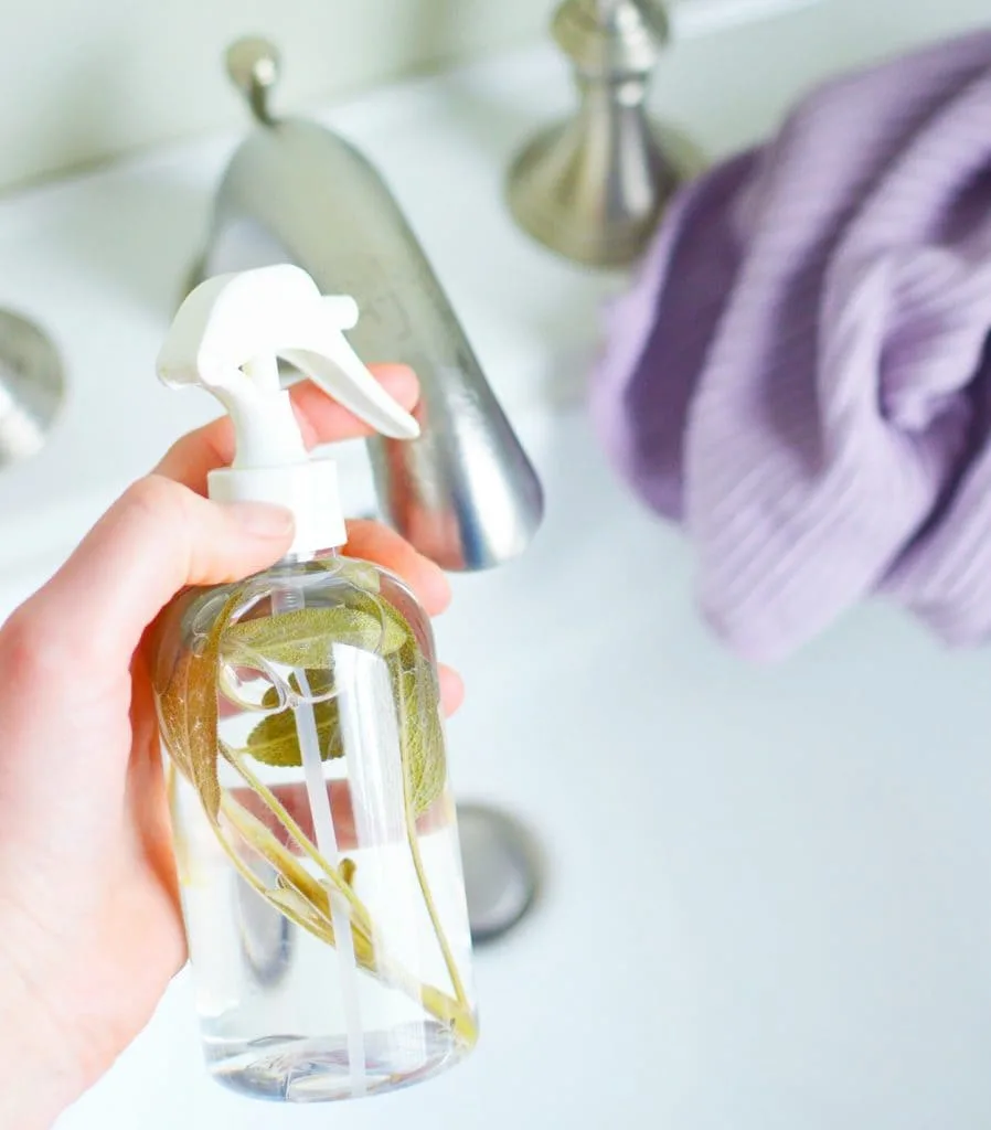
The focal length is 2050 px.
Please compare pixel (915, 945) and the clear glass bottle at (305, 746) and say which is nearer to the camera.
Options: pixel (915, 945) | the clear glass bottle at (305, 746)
the clear glass bottle at (305, 746)
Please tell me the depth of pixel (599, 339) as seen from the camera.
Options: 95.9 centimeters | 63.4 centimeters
63.4 centimeters
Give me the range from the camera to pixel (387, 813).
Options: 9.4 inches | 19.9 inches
19.9 inches
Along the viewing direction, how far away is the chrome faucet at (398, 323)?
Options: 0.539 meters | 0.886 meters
0.539 meters
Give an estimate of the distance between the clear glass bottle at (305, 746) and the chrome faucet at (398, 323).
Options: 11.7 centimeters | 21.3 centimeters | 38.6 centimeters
11.7 centimeters
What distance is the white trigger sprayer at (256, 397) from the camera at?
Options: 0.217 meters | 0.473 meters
0.473 meters
